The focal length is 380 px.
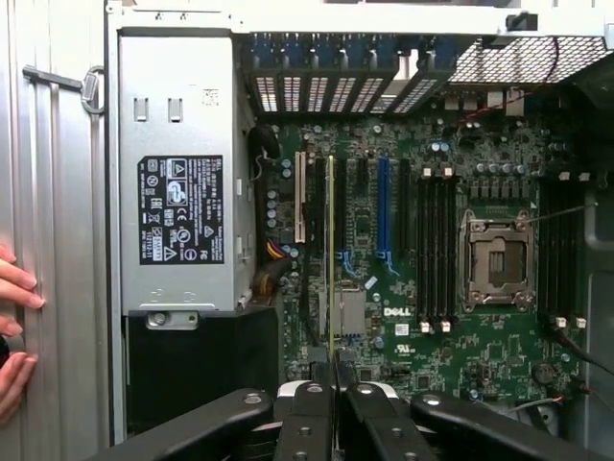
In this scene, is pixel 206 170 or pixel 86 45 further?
pixel 86 45

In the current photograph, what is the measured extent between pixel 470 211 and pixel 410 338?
0.14m

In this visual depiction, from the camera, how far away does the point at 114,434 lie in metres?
0.23

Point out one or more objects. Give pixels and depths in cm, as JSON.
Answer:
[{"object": "silver power supply", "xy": [177, 144], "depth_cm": 22.2}, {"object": "green motherboard", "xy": [499, 376], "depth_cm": 38.2}]

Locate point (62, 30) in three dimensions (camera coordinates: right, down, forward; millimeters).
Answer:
(-245, -207, 376)

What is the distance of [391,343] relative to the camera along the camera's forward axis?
37.8 centimetres

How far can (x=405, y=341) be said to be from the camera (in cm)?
37.8

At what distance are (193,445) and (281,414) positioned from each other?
0.084ft

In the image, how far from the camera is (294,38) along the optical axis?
0.24 meters

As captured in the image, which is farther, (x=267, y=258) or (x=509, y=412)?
(x=509, y=412)

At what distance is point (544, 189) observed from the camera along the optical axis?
0.38 metres

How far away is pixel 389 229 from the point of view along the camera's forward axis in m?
0.38

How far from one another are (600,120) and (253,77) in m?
0.33

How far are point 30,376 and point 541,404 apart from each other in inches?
20.94

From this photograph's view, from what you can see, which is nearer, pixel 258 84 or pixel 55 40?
pixel 258 84

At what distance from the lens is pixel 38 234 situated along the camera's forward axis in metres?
0.39

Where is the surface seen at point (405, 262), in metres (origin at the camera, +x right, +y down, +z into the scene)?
(0.099, 0.027, 0.376)

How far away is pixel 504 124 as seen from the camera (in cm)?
37.5
